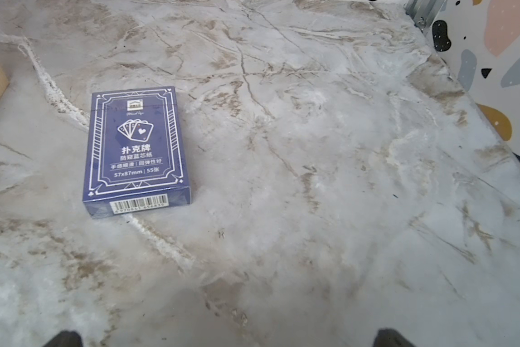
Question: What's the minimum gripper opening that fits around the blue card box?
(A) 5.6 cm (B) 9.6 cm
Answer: A

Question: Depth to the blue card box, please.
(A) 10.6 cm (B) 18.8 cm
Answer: B

